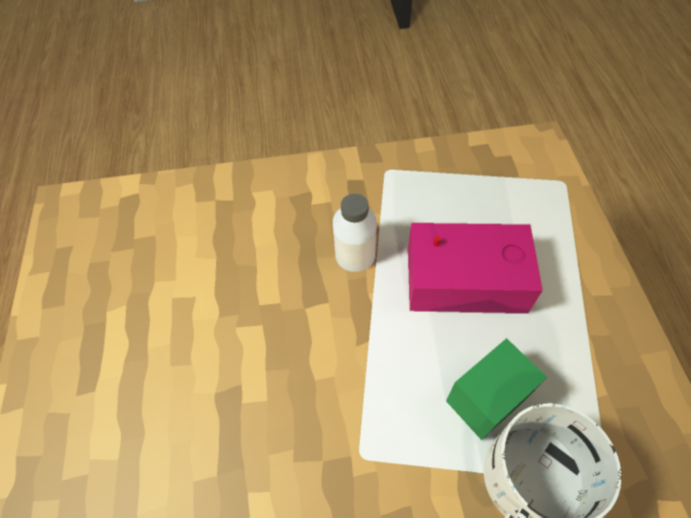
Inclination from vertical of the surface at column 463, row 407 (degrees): 0 degrees
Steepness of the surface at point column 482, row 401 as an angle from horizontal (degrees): 1 degree
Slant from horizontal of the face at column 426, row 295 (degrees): 90 degrees
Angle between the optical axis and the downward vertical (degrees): 32 degrees
